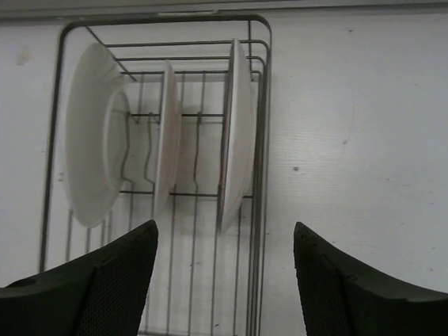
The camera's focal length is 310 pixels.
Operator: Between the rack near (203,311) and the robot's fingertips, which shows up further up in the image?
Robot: The robot's fingertips
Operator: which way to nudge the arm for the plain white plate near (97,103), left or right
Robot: Left
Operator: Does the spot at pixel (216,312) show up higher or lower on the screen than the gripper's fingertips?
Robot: Lower
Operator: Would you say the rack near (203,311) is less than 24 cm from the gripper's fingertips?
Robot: No
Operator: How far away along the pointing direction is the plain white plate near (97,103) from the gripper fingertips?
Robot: 0.18 m
